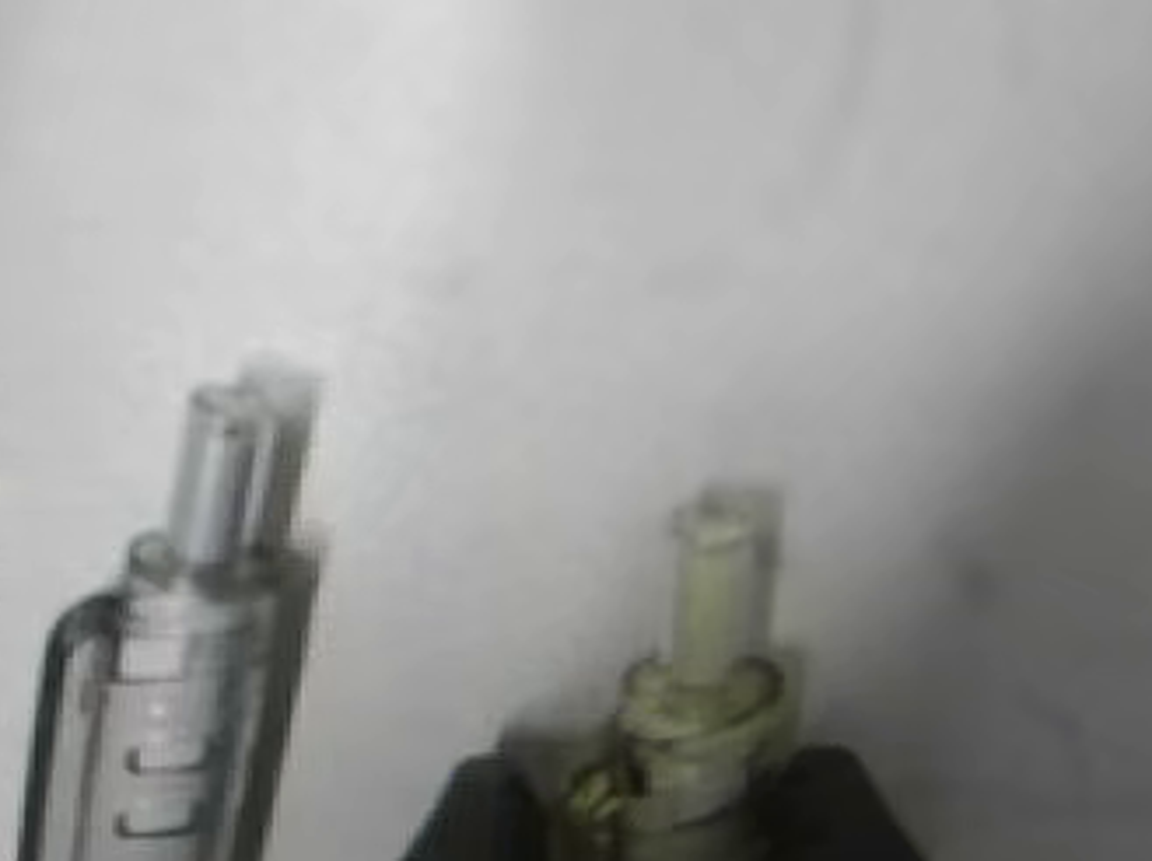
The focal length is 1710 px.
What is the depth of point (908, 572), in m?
0.11
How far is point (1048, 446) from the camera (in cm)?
10.6
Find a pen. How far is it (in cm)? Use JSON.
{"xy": [148, 785], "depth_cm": 11.4}
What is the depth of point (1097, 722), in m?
0.11
